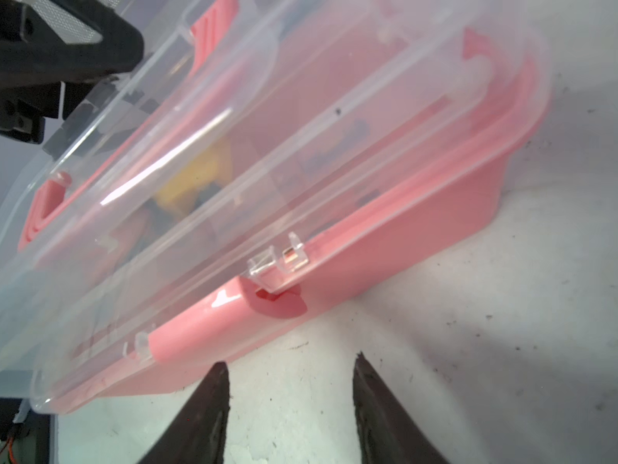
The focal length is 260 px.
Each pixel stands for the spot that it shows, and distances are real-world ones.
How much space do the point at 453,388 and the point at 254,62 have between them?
0.141 metres

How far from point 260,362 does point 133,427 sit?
12.5 centimetres

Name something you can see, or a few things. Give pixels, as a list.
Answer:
- pink box (423, 225)

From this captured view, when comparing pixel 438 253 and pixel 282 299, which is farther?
pixel 438 253

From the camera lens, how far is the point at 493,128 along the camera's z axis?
72mm

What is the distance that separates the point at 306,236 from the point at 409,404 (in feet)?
0.306

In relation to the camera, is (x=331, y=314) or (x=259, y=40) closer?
(x=259, y=40)

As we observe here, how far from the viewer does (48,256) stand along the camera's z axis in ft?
0.278

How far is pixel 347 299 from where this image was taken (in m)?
0.152

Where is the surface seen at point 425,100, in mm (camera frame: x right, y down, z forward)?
(30, -32, 71)

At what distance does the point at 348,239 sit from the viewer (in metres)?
0.082

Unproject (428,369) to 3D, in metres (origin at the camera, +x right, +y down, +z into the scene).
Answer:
(0.055, 0.060, 0.127)

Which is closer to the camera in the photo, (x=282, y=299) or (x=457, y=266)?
(x=282, y=299)

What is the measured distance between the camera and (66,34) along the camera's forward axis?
100 millimetres

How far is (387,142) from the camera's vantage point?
78 millimetres

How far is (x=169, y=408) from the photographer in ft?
0.602

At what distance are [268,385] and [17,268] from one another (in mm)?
132

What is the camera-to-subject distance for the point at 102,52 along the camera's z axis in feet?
0.320
